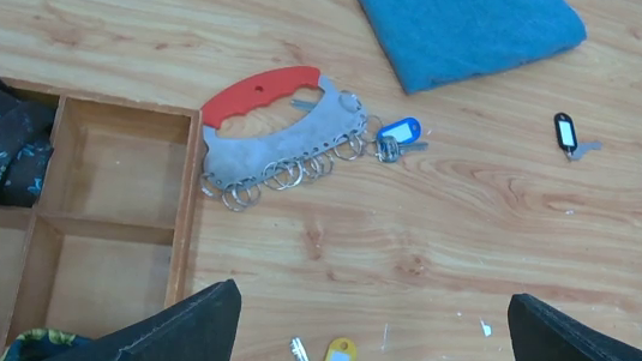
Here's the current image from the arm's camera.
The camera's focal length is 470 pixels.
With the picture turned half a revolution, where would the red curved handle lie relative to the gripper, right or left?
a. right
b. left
a. right
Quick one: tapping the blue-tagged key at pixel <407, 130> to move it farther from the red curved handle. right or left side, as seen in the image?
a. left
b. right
a. left
